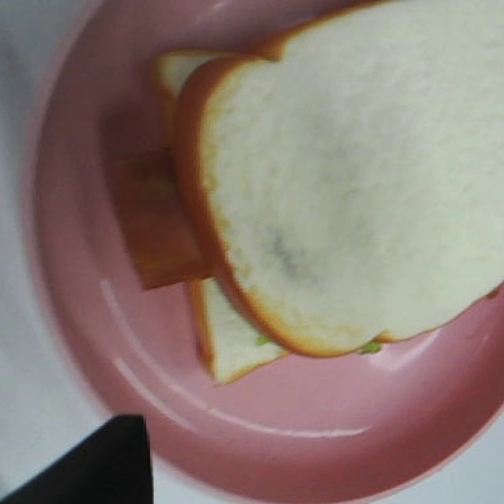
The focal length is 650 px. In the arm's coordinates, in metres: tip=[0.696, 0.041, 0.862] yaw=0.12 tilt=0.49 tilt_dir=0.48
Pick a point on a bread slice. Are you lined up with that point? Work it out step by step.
Bread slice: pixel (373, 174)
Going straight down, the gripper lands at: (173, 313)
Offset right in the image: about 0.047 m
Offset up in the image: about 0.050 m
Image right, in the arm's axes = (cos(yaw), sin(yaw)) = (cos(0.12), sin(0.12)) = (0.993, 0.120)
Image up, in the arm's axes = (-sin(yaw), cos(yaw)) = (-0.120, 0.993)
Move = offset right * image right + offset up * image up = 0.047 * (0.993, 0.120) + 0.050 * (-0.120, 0.993) = (0.041, 0.055) m
New position = tip + move = (0.696, 0.041) + (0.041, 0.055) = (0.737, 0.096) m
Distance to move = sqrt(0.041^2 + 0.055^2) = 0.069 m
Lined up (within 0.02 m)? 0.069 >= 0.02, so no
